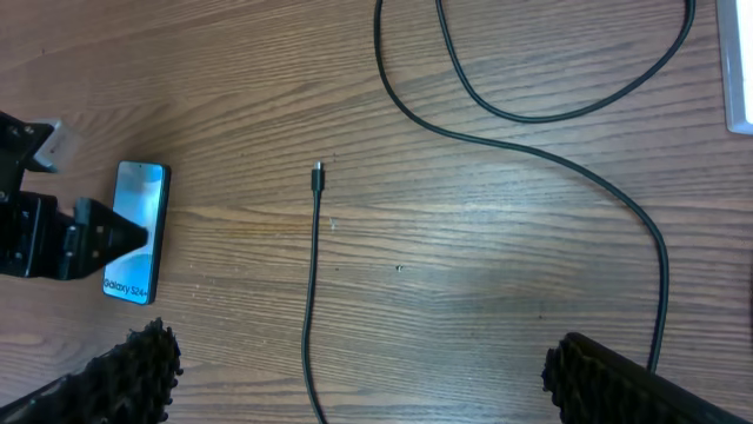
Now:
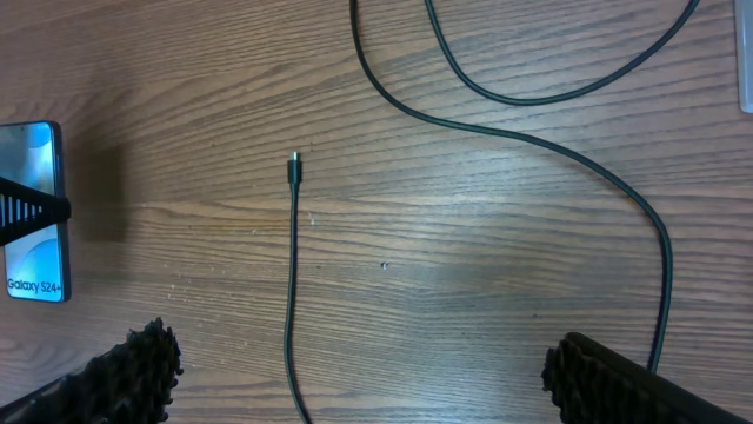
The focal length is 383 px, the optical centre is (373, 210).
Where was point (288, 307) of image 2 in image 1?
[307, 307]
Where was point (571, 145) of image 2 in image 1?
[574, 159]
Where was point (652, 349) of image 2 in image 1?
[651, 350]
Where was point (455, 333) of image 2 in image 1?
[465, 334]
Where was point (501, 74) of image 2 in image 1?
[510, 95]
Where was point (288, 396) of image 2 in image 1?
[304, 393]
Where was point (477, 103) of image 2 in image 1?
[487, 120]
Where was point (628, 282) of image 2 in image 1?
[628, 286]
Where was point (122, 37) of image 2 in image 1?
[164, 56]
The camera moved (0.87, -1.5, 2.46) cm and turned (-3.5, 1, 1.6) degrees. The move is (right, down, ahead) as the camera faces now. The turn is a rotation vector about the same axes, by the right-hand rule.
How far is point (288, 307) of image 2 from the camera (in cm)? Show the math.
Match in image 1: (307, 307)
Lens distortion: small
Without the rotation = (307, 307) rotated by (3.5, -1, -1.6) degrees = (303, 285)
Parallax in y = 285 - 307 = -22 px
Pixels from centre = 285 - 210 = 75 px
Depth = (focal length · move down - pixels from centre · move ahead) / parallax = (383 · (-1.5) - 75 · 2.46) / (-22) = (-574.5 - 184.5) / (-22) = -759 / (-22) = 34.5 cm
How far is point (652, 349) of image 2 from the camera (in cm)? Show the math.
Match in image 1: (651, 350)
Lens distortion: small
Without the rotation = (651, 350) rotated by (3.5, -1, -1.6) degrees = (639, 315)
Parallax in y = 315 - 349 = -34 px
Pixels from centre = 315 - 210 = 105 px
Depth = (focal length · move down - pixels from centre · move ahead) / parallax = (383 · (-1.5) - 105 · 2.46) / (-34) = (-574.5 - 258.3) / (-34) = -832.8 / (-34) = 24.5 cm
